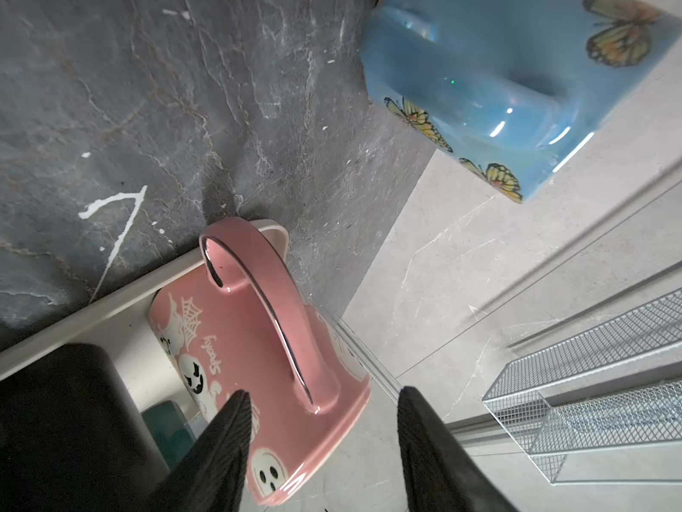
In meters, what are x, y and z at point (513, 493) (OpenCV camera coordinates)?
(0.427, 0.551, 0.767)

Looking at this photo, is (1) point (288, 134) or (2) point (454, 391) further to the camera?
(2) point (454, 391)

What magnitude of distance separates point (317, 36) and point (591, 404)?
59.5 cm

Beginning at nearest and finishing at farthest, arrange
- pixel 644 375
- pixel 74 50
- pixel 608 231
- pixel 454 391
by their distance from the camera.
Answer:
pixel 74 50, pixel 608 231, pixel 644 375, pixel 454 391

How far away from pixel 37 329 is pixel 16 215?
0.062 meters

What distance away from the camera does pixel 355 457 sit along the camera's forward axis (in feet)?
2.629

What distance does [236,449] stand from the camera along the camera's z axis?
0.258 ft

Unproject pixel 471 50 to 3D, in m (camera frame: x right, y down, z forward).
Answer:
(0.055, -0.082, 0.122)

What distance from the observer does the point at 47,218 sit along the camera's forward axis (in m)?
0.096

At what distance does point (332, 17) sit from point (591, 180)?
37.0cm

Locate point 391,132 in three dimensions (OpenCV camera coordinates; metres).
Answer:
(0.045, -0.106, 0.261)

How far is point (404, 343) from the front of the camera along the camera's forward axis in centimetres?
77.4

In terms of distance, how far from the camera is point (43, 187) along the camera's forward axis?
0.294ft

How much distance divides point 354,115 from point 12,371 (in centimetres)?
21.6

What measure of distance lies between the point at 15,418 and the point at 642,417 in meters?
0.622

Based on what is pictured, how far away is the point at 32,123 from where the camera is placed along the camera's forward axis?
77mm

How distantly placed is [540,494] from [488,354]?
36.9cm

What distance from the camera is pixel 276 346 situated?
0.469 feet

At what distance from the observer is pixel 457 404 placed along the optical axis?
746mm

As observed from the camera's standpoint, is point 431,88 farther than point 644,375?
No

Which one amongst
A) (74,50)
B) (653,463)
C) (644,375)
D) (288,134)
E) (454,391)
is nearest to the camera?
(74,50)

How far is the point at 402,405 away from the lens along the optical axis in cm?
9.0
